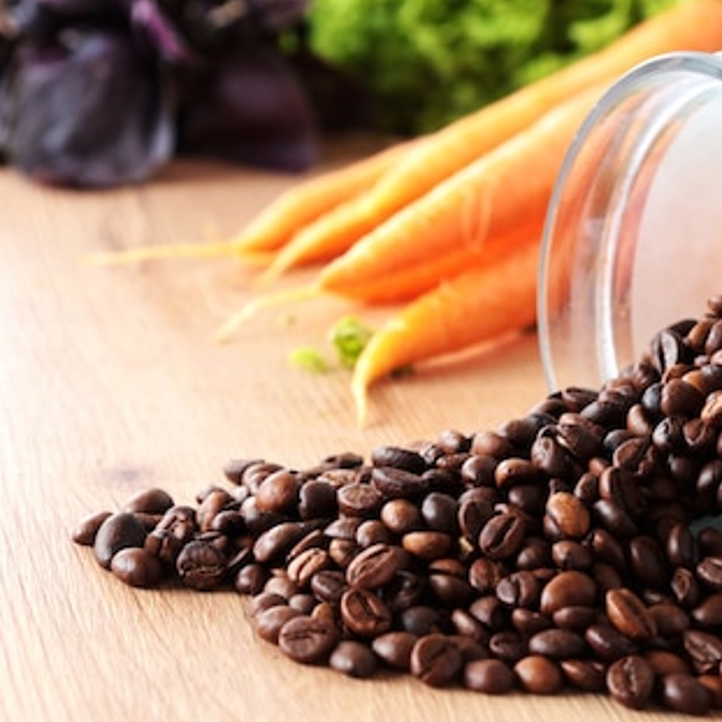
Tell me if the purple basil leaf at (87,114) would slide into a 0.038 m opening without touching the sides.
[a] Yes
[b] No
b
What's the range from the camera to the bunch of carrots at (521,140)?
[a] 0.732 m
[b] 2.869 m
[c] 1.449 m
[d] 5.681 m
a
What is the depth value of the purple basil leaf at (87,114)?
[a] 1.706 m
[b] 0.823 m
b
